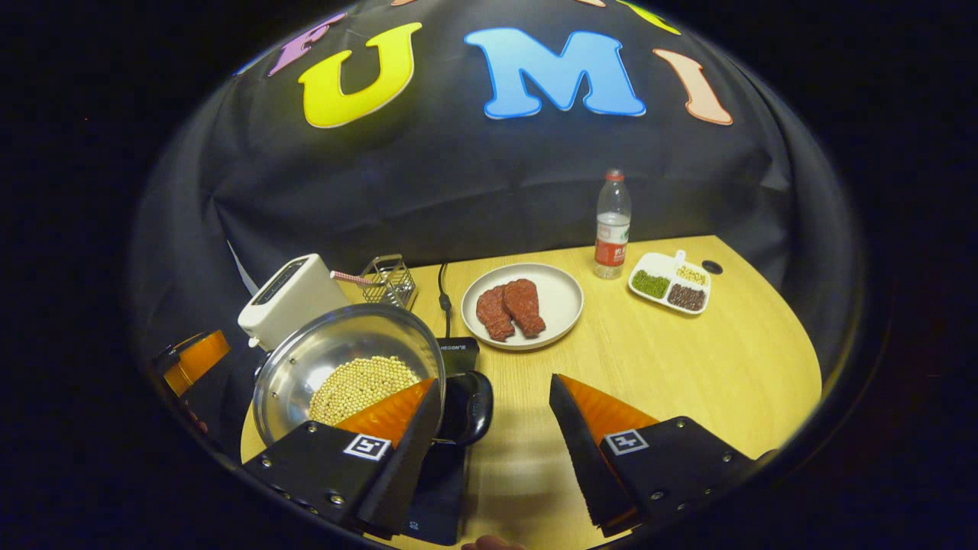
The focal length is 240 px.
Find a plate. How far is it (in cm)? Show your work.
Location: (562, 286)
Edge pixels: (461, 306), (583, 306)
Size in pixels = 583 - 461 = 122 px
True size ~ 21.1 cm
Distance from the camera = focal length * true size / size in pixels = 240 * 21.1 / 122 = 41.5 cm
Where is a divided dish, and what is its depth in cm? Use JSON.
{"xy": [670, 282], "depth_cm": 37.6}
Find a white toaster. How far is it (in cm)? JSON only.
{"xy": [289, 298], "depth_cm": 27.7}
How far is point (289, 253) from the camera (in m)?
0.492
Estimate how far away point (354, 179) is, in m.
0.445
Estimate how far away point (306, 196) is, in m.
0.444
